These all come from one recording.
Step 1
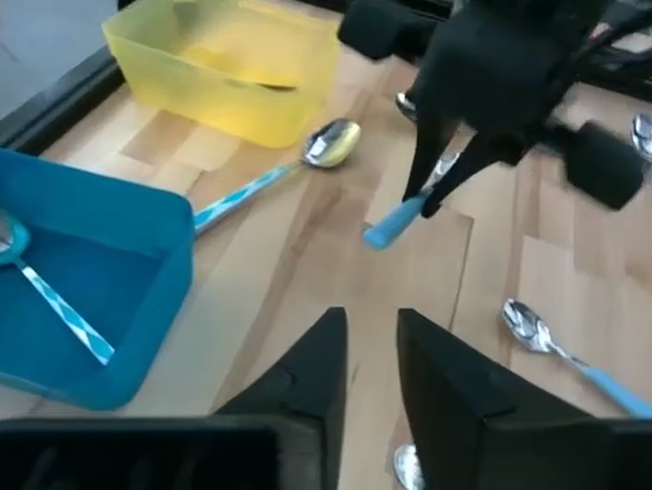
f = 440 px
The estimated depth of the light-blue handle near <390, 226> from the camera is 268 mm.
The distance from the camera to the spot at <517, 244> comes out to 364 mm.
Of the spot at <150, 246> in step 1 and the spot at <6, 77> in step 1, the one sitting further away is the spot at <6, 77> in step 1.
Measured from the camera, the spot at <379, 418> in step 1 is 269 mm away.
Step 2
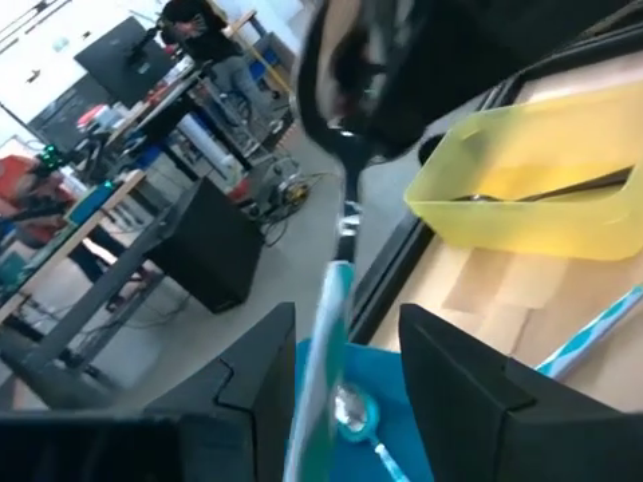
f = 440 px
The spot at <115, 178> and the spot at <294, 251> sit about 1235 mm from each other.
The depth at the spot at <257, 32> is 4567 mm.
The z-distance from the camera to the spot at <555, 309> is 311 mm.
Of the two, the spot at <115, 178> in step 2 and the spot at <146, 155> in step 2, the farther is the spot at <146, 155> in step 2.
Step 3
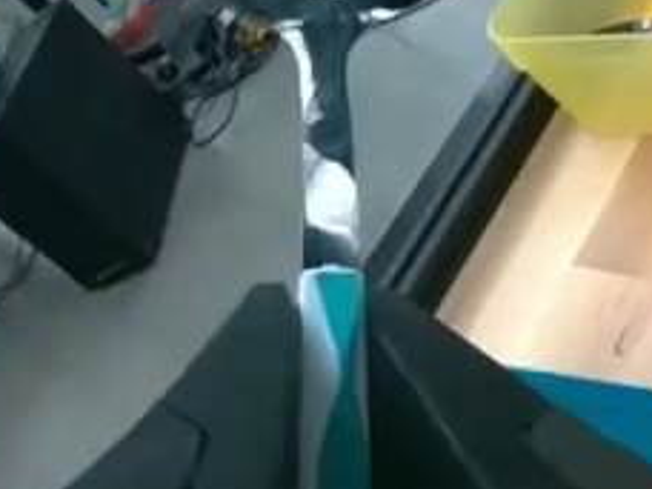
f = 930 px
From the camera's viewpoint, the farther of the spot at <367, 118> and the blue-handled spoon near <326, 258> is the spot at <367, 118>.
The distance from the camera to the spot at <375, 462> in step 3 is 89 mm.
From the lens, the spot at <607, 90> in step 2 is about 343 mm away.
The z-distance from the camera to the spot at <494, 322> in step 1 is 318 mm.
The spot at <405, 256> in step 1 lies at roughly 345 mm from the camera.
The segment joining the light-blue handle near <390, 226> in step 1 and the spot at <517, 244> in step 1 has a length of 155 mm.
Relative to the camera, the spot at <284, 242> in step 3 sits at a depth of 2112 mm.
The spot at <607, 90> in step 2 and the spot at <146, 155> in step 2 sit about 3378 mm from each other.
